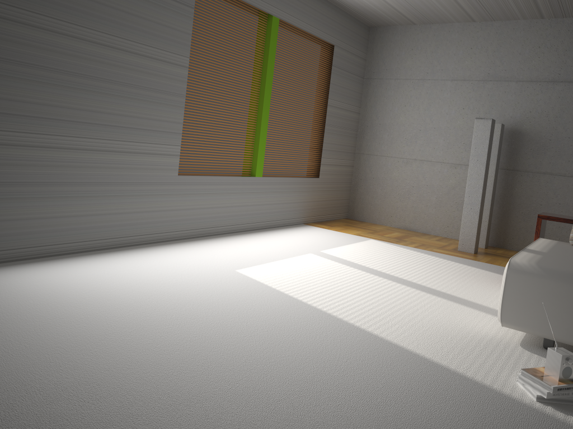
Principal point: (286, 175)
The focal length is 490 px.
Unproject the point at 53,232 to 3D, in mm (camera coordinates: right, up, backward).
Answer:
(-1834, -451, -3903)

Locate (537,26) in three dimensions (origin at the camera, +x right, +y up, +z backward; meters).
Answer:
(3.37, 2.00, -6.64)

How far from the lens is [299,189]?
6823mm

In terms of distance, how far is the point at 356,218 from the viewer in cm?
809

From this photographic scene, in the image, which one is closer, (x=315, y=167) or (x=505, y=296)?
(x=505, y=296)

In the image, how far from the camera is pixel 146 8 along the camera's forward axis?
4366 millimetres

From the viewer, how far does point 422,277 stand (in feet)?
15.1

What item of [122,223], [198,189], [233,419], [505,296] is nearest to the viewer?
[233,419]

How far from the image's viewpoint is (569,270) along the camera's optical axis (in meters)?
2.99

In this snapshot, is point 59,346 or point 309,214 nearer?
point 59,346

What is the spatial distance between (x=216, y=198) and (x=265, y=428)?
3.70 metres

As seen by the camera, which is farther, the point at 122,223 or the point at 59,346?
the point at 122,223

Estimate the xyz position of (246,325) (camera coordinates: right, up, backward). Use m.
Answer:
(-0.23, -0.89, -2.91)

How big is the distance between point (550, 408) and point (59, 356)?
229 centimetres

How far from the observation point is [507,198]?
22.4ft

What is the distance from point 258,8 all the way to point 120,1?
1.98 metres

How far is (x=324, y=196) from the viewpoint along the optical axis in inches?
293

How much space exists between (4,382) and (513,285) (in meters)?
2.79

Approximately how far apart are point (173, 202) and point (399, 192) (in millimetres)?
3991

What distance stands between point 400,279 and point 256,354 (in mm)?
2237

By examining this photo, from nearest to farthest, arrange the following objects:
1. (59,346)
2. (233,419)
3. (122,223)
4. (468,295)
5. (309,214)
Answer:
(233,419) → (59,346) → (468,295) → (122,223) → (309,214)

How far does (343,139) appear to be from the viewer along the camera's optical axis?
25.4 feet

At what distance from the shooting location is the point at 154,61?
451 centimetres
